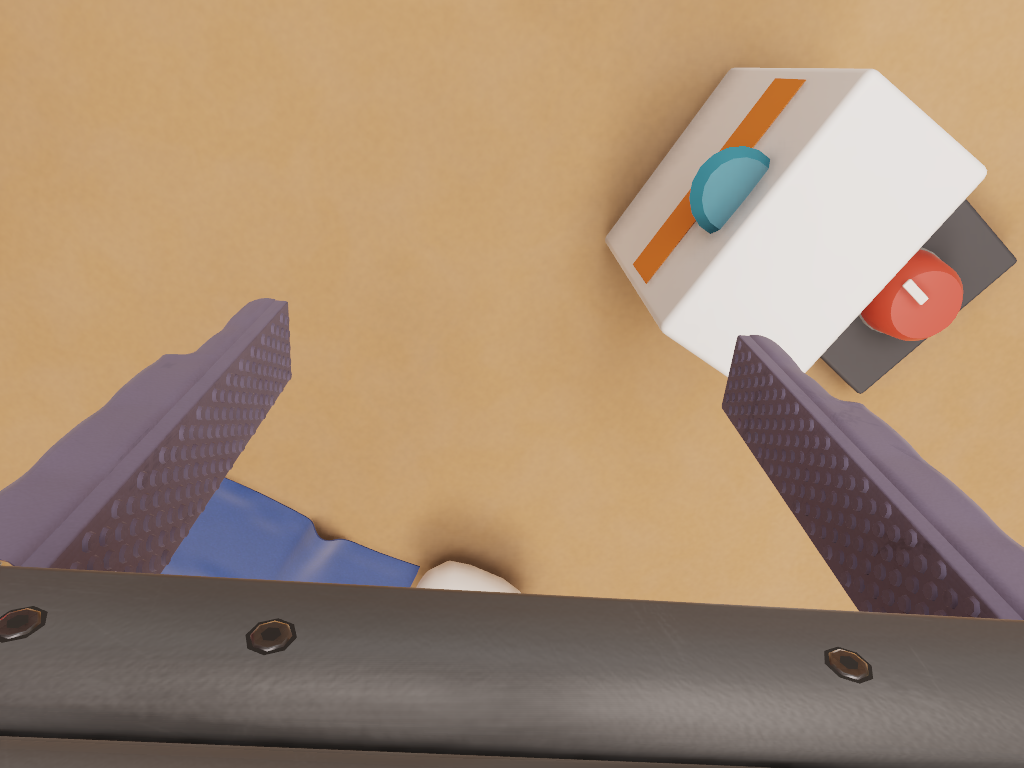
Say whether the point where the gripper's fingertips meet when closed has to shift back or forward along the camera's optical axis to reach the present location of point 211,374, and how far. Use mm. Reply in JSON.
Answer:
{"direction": "back", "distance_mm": 58}

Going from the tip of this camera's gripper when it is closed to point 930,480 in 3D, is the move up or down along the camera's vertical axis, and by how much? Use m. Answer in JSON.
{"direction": "down", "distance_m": 0.026}

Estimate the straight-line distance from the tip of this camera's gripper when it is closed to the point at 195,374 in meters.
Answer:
0.090

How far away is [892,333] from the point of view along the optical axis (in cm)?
45.3

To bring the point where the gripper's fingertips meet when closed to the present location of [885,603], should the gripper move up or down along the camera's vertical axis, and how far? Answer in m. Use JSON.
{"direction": "down", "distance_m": 0.047}

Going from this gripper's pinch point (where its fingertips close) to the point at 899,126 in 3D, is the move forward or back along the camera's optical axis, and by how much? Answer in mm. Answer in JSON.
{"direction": "forward", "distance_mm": 70}

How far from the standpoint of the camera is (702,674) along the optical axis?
0.070 m

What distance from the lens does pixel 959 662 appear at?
2.94 inches

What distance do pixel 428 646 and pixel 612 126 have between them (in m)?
0.426

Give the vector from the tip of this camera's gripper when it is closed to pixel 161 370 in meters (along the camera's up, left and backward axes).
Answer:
(-0.005, 0.074, 0.060)

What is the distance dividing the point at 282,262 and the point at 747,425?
1.213ft

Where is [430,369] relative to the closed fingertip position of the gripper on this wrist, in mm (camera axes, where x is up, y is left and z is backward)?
(2, 59, -303)

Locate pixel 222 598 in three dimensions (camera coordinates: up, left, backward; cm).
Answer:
(-2.2, 3.0, -7.4)

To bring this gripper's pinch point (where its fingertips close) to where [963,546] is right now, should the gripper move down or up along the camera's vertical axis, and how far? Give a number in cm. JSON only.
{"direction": "down", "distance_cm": 3.4}

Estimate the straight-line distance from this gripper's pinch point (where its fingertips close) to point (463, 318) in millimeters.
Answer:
292

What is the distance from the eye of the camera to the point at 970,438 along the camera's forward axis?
0.545 metres

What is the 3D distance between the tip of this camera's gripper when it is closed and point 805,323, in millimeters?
166

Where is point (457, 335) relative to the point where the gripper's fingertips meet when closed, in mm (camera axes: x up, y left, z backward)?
(26, 39, -293)

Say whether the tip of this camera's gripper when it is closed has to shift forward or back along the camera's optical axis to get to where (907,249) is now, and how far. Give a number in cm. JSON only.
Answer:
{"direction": "forward", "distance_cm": 9.0}

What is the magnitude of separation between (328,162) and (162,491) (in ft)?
1.204
